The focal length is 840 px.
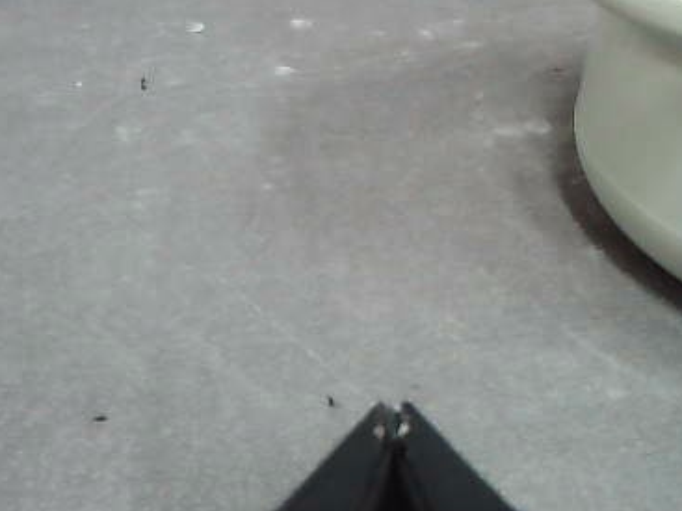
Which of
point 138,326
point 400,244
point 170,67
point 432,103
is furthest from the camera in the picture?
point 170,67

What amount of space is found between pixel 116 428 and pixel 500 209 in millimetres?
190

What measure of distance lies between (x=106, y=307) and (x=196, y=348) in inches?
1.65

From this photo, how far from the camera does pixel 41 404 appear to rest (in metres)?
0.28

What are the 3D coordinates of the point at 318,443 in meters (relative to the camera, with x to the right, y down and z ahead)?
(-0.007, 0.059, 0.264)

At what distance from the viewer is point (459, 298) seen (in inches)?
12.62

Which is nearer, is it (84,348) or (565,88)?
(84,348)

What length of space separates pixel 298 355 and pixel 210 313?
40 mm

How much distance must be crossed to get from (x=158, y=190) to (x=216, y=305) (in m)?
0.09

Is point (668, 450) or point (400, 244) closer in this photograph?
point (668, 450)

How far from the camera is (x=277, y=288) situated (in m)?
0.33

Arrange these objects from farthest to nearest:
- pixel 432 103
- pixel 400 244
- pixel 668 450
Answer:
1. pixel 432 103
2. pixel 400 244
3. pixel 668 450

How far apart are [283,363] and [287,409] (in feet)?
0.07

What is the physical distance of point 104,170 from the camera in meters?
0.40

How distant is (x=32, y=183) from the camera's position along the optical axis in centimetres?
38.8

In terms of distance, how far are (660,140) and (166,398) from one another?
18.7cm

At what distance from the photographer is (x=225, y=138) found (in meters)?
0.42

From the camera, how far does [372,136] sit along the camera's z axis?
0.42 meters

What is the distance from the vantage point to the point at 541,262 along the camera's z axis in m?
0.34

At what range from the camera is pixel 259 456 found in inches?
10.22

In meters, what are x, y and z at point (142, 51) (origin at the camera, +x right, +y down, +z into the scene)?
(-0.117, -0.121, 0.508)

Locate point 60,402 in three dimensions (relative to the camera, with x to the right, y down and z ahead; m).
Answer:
(-0.090, 0.047, 0.279)

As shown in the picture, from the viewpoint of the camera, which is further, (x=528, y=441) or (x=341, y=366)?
(x=341, y=366)
